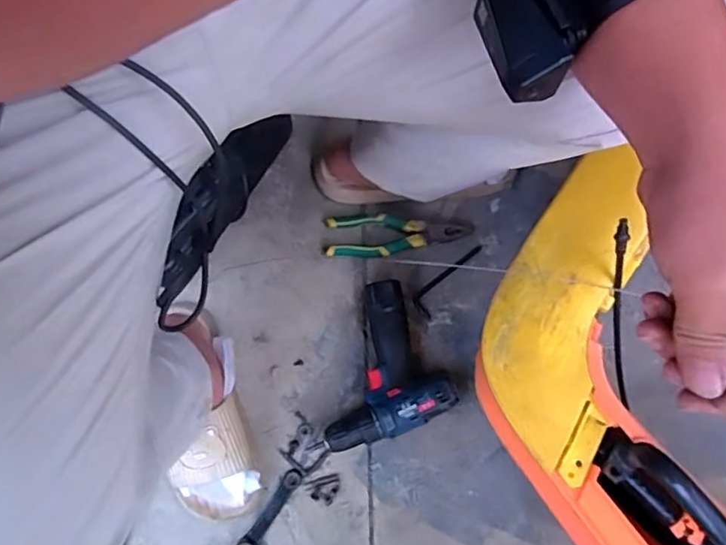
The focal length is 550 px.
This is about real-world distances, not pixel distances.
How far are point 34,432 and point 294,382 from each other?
1.673ft

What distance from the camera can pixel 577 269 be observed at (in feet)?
1.695

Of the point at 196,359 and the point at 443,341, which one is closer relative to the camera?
the point at 196,359

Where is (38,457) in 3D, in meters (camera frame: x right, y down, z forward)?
(-0.161, 0.092, 0.269)

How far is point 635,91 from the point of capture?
288 millimetres

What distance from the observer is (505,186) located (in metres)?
0.834

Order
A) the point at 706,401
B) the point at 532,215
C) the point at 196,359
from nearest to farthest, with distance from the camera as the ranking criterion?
1. the point at 706,401
2. the point at 196,359
3. the point at 532,215

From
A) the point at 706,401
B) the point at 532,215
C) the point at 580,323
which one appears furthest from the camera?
the point at 532,215

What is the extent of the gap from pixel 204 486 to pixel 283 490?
0.105m

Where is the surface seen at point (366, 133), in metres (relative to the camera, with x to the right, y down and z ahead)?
(0.004, -0.168, 0.663)

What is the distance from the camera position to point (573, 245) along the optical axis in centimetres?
53.3

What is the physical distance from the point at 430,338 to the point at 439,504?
0.222 meters

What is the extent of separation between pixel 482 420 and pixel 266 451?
299mm

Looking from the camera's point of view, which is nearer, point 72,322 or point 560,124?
point 72,322

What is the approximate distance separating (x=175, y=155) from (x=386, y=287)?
1.381ft

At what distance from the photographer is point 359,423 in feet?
2.370

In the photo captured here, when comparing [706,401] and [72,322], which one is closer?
[706,401]

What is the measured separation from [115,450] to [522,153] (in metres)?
0.394

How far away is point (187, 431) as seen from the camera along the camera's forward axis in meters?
0.592

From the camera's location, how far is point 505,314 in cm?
53.0

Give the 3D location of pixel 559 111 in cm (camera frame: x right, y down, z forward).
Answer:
(14.3, -11.8, 40.9)

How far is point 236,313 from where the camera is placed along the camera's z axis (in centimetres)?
78.1

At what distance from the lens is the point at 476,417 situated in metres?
0.774
